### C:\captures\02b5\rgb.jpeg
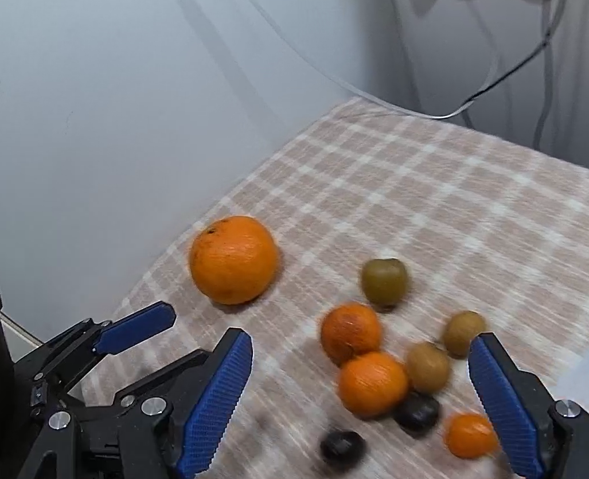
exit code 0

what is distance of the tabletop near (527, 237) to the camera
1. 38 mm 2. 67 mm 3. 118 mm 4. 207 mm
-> 4
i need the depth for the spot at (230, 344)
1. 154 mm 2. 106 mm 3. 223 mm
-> 2
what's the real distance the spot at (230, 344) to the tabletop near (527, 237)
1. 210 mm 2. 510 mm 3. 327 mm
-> 1
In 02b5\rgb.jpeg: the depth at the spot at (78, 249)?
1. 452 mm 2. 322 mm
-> 2
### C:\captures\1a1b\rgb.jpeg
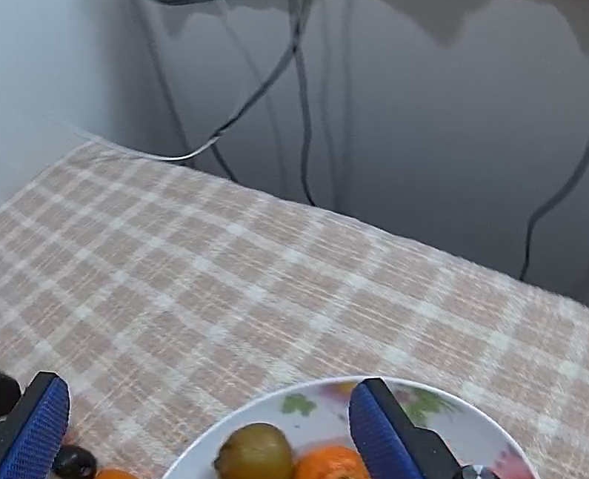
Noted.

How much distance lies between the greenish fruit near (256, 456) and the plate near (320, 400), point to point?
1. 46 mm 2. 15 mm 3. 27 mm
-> 1
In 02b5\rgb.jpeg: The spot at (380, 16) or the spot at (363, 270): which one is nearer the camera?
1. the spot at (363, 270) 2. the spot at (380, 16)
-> 1
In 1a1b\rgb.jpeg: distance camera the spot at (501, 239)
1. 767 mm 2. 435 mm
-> 2
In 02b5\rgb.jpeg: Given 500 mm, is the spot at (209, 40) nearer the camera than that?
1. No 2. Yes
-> 2
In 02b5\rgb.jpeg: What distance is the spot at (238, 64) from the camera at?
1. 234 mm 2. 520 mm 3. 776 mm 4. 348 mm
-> 4
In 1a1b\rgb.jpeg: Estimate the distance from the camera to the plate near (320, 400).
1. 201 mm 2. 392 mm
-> 1
